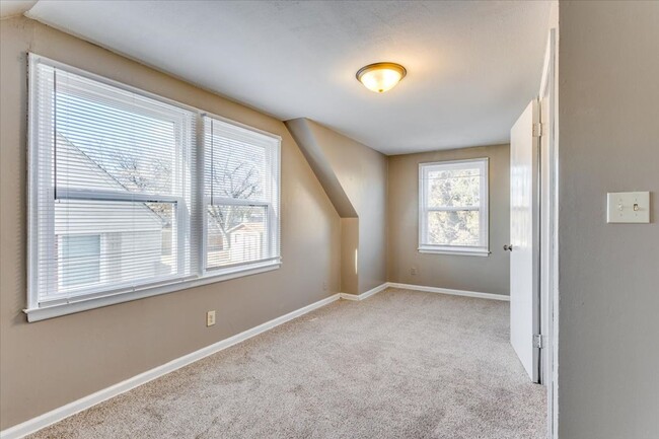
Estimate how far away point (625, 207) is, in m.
1.280
